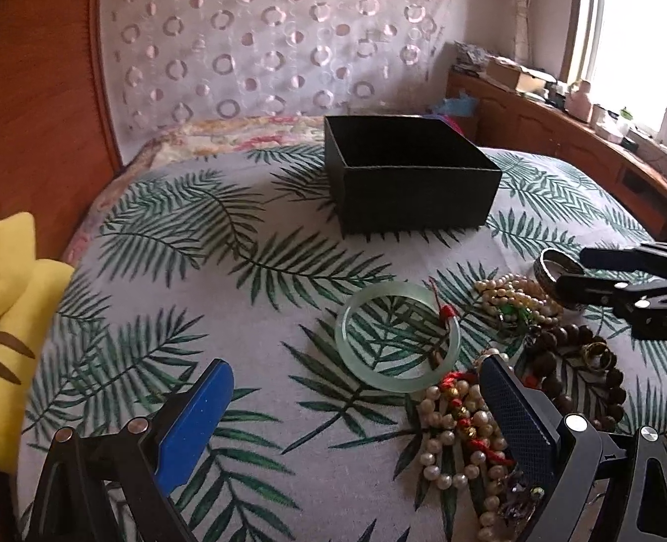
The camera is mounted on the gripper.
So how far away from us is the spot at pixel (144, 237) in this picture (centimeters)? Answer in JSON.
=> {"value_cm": 23.4}
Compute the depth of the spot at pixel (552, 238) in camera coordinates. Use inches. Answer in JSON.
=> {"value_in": 9.2}
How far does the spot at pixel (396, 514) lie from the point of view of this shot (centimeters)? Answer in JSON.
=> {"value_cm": 9.9}
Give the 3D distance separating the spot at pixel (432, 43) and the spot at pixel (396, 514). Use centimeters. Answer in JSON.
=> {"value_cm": 238.0}
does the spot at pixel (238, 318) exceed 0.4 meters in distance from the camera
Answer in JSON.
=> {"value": false}
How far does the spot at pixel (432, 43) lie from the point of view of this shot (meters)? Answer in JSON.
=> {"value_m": 1.628}
